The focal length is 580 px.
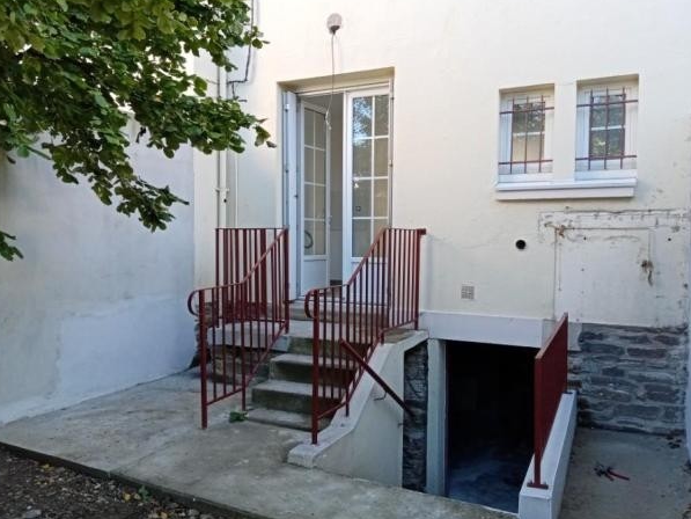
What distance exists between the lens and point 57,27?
282 cm

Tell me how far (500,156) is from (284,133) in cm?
230

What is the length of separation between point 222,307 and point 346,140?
7.37 ft

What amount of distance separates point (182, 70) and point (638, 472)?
403cm

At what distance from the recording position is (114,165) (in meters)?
3.66

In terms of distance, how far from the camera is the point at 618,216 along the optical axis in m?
4.65

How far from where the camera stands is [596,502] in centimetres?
355

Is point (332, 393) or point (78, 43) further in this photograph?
point (332, 393)

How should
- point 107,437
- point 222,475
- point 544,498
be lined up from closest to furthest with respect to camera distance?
point 544,498, point 222,475, point 107,437

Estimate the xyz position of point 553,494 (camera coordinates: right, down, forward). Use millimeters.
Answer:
(1082, 1217, 3037)

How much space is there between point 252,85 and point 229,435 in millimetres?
3718

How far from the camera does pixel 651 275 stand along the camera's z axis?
15.0 feet

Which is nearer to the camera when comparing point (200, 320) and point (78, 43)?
point (78, 43)

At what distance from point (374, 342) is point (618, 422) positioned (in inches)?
82.4

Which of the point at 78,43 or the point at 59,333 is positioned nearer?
the point at 78,43

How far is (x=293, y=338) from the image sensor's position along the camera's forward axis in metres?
5.02

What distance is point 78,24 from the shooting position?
10.3 ft

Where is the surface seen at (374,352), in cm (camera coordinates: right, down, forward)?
(23, 73, 459)

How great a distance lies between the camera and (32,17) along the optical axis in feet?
7.41

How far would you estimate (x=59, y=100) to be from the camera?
304 centimetres

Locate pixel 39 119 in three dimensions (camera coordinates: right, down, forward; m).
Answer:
(-1.68, -0.77, 3.21)

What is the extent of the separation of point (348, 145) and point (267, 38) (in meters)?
1.41

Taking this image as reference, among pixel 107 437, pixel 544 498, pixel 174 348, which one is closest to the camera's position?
pixel 544 498
